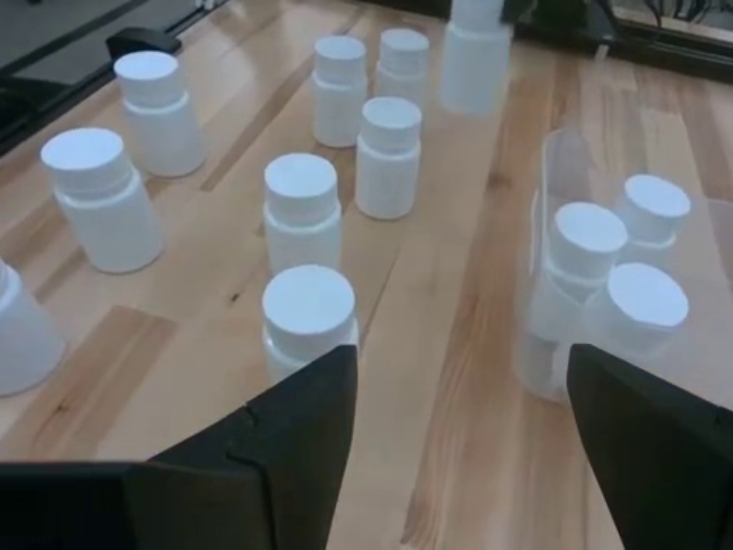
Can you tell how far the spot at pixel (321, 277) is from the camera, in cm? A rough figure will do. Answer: It's 20 centimeters away.
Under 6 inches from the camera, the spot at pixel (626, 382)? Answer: yes
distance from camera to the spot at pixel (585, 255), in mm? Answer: Estimated at 220 millimeters.
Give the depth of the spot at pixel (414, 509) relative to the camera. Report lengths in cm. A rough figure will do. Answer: Around 21 centimeters.
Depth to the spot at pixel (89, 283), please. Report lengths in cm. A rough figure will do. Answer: 29 centimeters or so.
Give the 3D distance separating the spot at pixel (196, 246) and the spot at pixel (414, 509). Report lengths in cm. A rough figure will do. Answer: Estimated: 20 centimeters.
